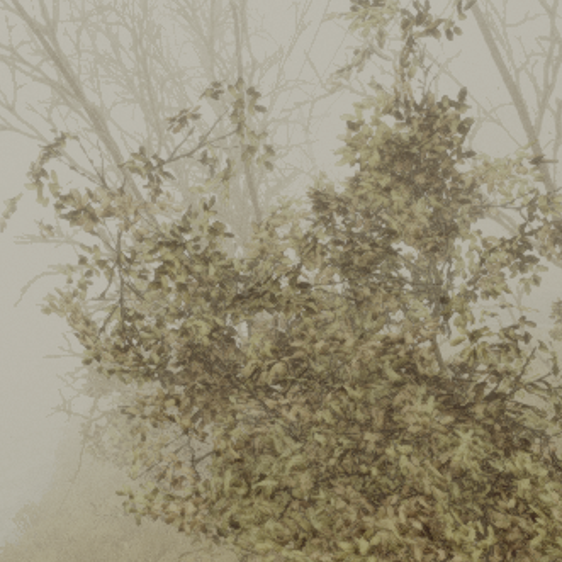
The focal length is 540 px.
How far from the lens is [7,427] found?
3416 centimetres

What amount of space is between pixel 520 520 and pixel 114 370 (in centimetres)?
319

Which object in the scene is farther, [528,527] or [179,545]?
[179,545]

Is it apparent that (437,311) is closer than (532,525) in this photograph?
No

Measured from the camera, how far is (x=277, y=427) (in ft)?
14.1

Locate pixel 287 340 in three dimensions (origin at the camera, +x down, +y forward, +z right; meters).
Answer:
(0.57, 5.20, 0.05)

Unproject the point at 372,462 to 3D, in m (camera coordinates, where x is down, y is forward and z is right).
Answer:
(1.57, 4.74, 0.78)

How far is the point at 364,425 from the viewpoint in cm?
494

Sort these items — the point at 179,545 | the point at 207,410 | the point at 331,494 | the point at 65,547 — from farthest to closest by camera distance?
the point at 65,547
the point at 179,545
the point at 207,410
the point at 331,494

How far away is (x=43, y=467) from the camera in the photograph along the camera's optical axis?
19306mm

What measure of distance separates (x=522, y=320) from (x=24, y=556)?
9861mm

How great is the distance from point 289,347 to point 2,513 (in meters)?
14.2

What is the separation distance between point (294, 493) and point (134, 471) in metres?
1.28

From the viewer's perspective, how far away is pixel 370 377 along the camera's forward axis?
4694mm

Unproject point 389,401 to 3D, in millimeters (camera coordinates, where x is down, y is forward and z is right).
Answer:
(1137, 5175, 1009)

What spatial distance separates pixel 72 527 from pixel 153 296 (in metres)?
7.16

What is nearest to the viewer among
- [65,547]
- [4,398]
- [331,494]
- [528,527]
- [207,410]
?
[528,527]

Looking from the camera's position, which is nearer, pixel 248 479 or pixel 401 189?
pixel 248 479

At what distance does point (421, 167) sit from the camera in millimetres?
4449

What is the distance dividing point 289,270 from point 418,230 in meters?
1.02

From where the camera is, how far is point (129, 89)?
1117cm

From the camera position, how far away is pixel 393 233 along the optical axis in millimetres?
4138
